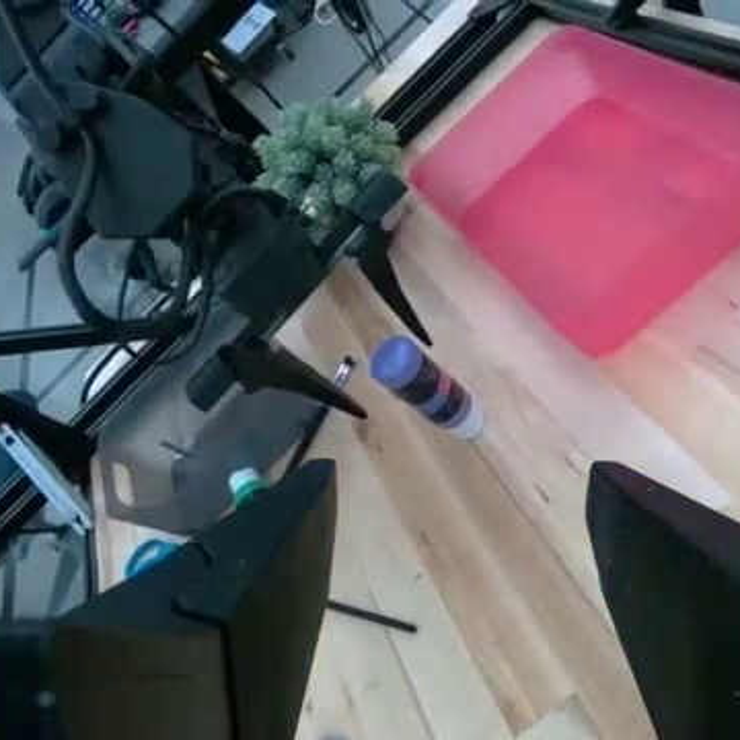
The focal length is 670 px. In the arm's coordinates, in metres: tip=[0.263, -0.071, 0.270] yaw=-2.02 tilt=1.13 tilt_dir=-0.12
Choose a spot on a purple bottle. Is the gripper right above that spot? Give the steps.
Purple bottle: at (403, 368)
Going straight down, the gripper lands: right of the image
Error right in the image ≈ -0.139 m
Error up in the image ≈ 0.210 m
Image right, in the arm's axes = (cos(yaw), sin(yaw)) = (cos(-2.02), sin(-2.02)) = (-0.434, -0.901)
Image up, in the arm's axes = (-sin(yaw), cos(yaw)) = (0.901, -0.434)
Move = error right * image right + error up * image up = -0.139 * (-0.434, -0.901) + 0.210 * (0.901, -0.434) = (0.250, 0.034) m
New position = tip + move = (0.263, -0.071) + (0.250, 0.034) = (0.513, -0.037) m
Length of the move = sqrt(0.250^2 + 0.034^2) = 0.252 m
Lined up (within 0.02 m)? 0.252 >= 0.02, so no
